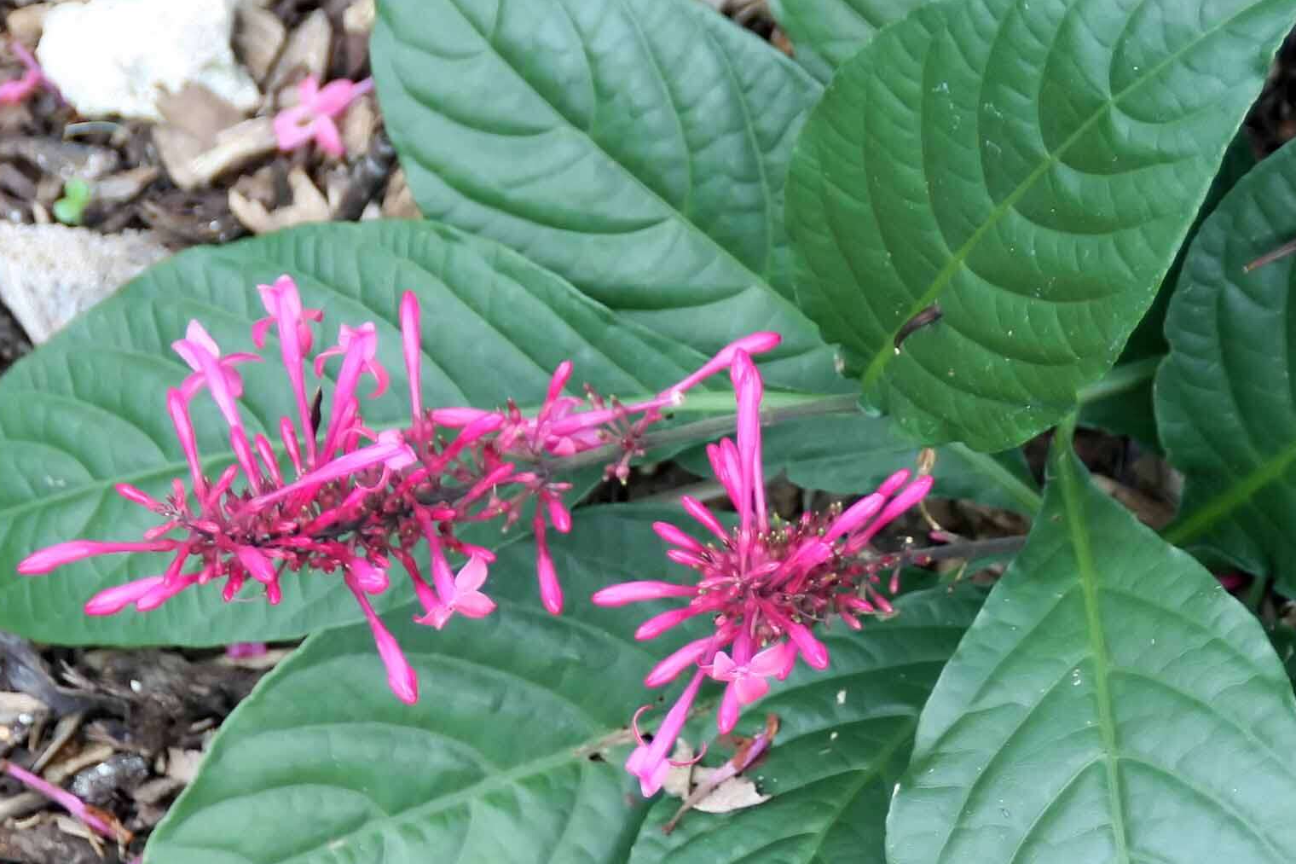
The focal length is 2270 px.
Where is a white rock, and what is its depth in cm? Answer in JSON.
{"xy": [148, 37], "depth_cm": 48.4}
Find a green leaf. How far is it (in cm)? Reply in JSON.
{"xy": [124, 426], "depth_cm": 39.6}
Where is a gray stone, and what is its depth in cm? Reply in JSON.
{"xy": [62, 269], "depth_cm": 47.3}
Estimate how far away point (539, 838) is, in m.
0.401
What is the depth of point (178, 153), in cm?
48.5
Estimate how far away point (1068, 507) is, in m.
0.388
